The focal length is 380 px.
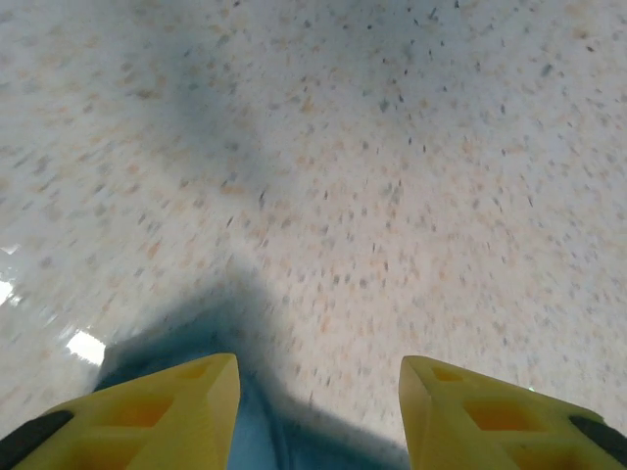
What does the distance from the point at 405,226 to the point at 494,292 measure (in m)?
0.064

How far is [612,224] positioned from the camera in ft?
0.618

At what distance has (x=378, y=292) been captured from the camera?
0.162 meters

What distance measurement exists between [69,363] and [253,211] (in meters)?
0.085

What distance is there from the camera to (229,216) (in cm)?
13.3

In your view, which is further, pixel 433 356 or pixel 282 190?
pixel 433 356

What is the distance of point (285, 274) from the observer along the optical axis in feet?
0.480

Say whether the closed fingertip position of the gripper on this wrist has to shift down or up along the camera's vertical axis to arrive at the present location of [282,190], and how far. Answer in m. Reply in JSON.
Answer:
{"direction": "up", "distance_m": 0.050}

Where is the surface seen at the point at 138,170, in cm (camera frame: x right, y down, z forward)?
(-5.5, -2.0, 11.9)

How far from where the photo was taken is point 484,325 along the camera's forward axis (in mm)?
187

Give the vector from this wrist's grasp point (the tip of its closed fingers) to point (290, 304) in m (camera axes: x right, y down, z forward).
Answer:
(-0.010, -0.007, 0.058)

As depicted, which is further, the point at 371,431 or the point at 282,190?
the point at 371,431

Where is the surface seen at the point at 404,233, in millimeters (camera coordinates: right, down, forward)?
(37, 0, 155)

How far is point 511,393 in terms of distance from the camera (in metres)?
0.070

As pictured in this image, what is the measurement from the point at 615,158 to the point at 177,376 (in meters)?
0.203

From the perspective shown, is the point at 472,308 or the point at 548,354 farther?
the point at 548,354

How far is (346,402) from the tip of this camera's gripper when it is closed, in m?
0.097

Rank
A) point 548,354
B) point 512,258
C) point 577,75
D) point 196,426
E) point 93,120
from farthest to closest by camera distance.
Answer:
point 548,354, point 512,258, point 577,75, point 93,120, point 196,426

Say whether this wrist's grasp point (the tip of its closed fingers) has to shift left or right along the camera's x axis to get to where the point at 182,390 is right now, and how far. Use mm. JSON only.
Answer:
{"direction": "left", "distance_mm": 26}

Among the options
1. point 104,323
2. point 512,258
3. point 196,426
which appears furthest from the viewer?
point 512,258

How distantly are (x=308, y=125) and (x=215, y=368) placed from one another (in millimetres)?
84

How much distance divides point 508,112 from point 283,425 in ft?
0.538

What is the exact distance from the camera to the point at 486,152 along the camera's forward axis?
15.3 cm

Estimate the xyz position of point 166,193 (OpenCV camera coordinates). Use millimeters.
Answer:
(-48, -13, 124)

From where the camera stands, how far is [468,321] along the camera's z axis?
0.599 ft

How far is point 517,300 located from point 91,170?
191 mm

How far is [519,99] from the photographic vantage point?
0.149 meters
